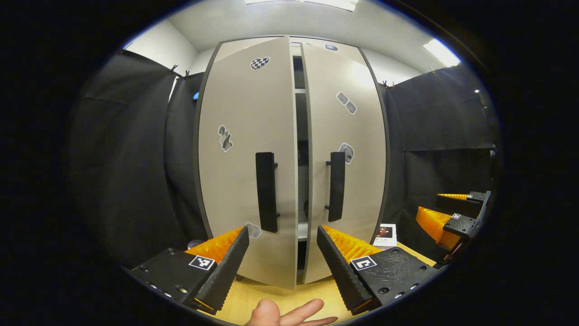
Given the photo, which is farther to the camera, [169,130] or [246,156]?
[169,130]

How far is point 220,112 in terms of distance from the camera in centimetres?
25.8

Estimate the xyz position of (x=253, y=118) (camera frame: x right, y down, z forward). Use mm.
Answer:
(-67, -98, 250)

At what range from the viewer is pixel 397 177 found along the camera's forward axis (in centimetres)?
111.1

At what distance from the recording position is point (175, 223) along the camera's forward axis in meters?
0.652

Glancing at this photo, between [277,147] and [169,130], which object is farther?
[169,130]

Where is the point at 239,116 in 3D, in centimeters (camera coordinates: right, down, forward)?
(-9.9, -10.7, 25.4)

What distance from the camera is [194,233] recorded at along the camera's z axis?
2.370 ft

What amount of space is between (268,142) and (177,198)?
0.827m

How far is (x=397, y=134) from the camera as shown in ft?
3.547

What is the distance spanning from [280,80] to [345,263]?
31.5cm

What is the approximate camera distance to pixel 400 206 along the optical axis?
115.1cm

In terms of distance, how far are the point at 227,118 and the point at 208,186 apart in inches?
6.65

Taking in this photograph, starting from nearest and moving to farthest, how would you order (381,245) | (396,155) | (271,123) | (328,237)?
(328,237) → (271,123) → (381,245) → (396,155)

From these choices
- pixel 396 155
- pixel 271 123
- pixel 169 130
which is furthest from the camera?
pixel 396 155

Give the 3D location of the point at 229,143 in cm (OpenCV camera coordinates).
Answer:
(-11.7, -4.8, 26.0)

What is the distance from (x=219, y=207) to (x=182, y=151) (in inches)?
26.27

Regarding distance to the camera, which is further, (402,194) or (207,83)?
(402,194)

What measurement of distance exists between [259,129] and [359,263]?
25.6 centimetres

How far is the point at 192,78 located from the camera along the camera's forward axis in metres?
0.646

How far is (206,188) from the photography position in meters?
0.278

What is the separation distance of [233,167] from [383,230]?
0.671 metres

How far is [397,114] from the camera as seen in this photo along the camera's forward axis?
106.1 cm
